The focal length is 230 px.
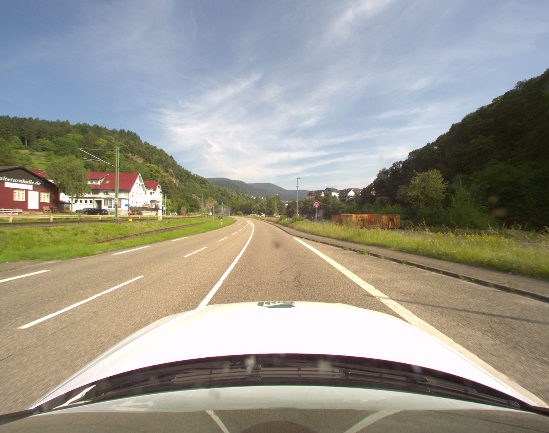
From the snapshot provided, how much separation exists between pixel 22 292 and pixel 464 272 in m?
10.5

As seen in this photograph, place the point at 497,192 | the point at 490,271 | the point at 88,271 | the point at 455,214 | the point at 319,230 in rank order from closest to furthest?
the point at 490,271 → the point at 88,271 → the point at 319,230 → the point at 455,214 → the point at 497,192

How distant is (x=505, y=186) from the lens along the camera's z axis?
2611 inches

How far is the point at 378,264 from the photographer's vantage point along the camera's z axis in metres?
7.25

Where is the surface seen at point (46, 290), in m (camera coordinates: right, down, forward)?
(-5.24, 1.68, 5.25)

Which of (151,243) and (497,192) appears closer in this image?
(151,243)

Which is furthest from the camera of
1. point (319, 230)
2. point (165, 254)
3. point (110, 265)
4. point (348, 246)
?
point (319, 230)

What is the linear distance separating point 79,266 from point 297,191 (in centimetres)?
3351

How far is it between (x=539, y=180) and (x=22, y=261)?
101 m

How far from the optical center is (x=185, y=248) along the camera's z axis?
12.3 metres

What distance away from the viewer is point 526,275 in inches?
211

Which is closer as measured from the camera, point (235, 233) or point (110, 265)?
point (110, 265)

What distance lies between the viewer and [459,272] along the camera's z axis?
5.78 m

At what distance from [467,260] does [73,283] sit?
35.7 ft

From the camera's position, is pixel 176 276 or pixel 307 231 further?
pixel 307 231

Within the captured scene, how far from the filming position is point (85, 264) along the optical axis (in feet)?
27.1

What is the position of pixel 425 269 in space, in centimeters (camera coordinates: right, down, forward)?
(420, 147, 643)

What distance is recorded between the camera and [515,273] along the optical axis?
5528mm

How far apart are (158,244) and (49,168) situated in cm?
4138

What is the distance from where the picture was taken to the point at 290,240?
15.7 metres

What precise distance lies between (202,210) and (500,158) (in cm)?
10300

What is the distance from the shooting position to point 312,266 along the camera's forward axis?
280 inches

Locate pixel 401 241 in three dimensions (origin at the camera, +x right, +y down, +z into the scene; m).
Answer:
(5.41, 1.05, 9.76)
